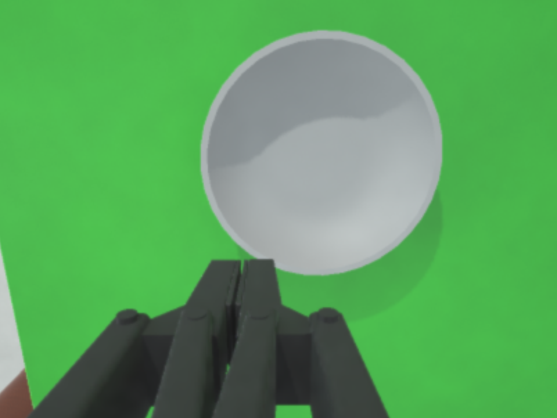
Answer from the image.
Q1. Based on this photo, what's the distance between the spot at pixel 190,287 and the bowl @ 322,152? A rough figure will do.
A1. about 4 in

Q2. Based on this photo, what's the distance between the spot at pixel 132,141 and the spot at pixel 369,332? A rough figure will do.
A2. about 7 in

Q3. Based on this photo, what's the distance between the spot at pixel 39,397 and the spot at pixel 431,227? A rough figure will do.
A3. about 10 in

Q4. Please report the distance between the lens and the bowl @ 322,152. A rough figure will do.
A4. about 8 in

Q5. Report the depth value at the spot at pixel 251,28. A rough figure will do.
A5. about 7 in

